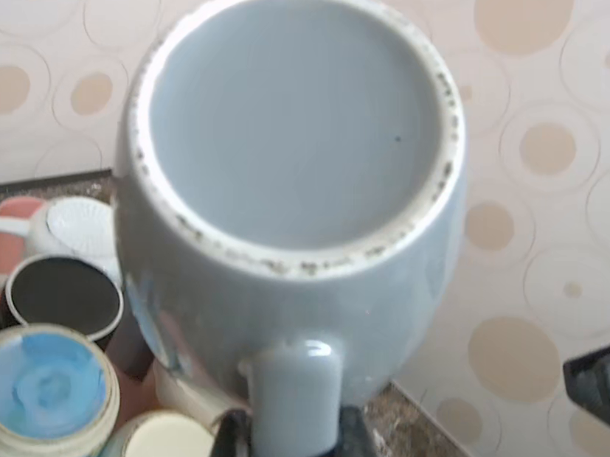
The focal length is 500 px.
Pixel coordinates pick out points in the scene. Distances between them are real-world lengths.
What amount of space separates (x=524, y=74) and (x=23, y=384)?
0.568 metres

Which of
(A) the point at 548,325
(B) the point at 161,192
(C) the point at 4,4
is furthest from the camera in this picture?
(A) the point at 548,325

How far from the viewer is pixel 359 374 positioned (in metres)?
0.084

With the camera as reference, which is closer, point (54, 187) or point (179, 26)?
point (179, 26)

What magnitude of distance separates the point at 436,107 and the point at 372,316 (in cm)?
3.1

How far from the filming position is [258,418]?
0.078m

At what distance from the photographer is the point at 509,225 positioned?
2.040 ft

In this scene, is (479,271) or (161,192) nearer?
(161,192)

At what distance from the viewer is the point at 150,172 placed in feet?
0.230

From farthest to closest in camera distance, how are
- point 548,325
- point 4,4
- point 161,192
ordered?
point 548,325
point 4,4
point 161,192

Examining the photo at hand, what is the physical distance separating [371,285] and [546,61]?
1.946 feet

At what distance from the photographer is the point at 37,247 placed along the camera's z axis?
0.391m

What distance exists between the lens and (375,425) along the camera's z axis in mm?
575

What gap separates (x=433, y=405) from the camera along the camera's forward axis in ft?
2.352

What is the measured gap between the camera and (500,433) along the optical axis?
0.681 m

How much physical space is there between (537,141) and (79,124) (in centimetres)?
56.3

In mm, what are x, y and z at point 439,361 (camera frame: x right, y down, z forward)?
(179, 161, 700)

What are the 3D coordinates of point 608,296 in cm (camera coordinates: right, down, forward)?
(34.3, 6.8, 58.9)

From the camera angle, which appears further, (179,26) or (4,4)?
(4,4)

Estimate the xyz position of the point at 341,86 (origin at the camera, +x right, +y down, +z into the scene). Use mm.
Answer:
(6, -22, 79)

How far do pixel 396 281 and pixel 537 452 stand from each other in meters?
0.697

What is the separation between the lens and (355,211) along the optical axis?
72mm

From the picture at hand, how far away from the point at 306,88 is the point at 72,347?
0.901 ft
